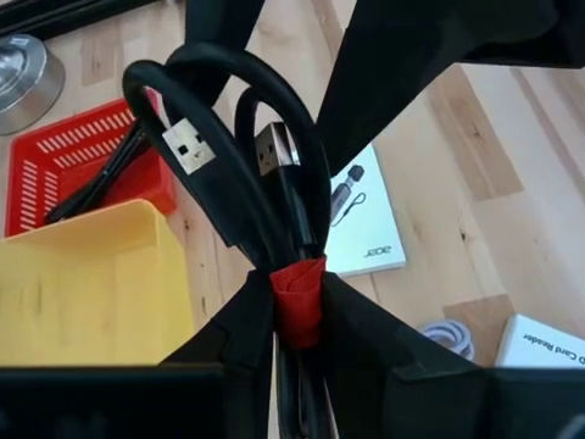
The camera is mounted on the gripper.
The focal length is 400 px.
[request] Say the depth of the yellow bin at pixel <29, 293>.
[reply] Approx. 356 mm
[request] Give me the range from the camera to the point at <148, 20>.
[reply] Approx. 483 mm
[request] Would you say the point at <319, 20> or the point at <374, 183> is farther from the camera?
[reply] The point at <319, 20>
